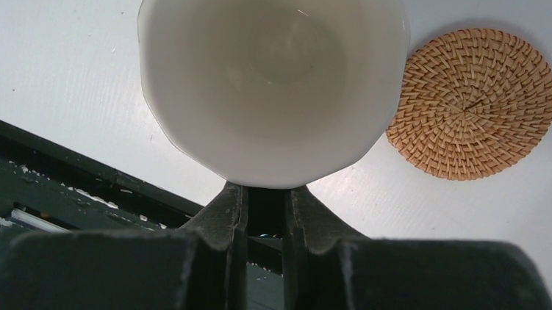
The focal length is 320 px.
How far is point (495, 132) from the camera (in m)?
0.203
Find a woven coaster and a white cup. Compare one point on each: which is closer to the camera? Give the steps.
Woven coaster: at (474, 117), depth: about 20.3 cm
White cup: at (247, 8), depth: about 12.8 cm
Depths: 12.8 < 20.3
Answer: white cup
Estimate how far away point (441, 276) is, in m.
0.031
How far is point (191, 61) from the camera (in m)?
0.116
